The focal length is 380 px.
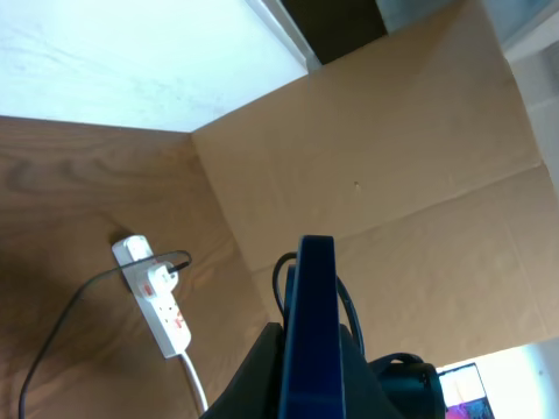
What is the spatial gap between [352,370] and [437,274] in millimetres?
920

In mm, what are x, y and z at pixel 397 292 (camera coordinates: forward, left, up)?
(934, -299, -210)

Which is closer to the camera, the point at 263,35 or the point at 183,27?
the point at 183,27

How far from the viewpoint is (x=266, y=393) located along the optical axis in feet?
0.20

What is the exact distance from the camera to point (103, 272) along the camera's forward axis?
1.917 ft

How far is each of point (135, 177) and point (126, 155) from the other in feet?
0.15

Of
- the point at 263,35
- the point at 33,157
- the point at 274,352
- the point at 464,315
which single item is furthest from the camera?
the point at 464,315

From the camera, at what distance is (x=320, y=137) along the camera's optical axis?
927mm

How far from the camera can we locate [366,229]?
3.062 ft

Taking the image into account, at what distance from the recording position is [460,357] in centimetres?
90.8

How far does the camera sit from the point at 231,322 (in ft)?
2.84

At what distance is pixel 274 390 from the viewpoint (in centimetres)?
6.6

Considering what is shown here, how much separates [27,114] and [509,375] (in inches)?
157.58

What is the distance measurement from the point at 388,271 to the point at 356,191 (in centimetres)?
21.8

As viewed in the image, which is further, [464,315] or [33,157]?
[464,315]

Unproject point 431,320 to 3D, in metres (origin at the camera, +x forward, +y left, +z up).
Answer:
(0.918, -0.382, -0.279)

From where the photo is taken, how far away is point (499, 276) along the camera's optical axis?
2.805 feet
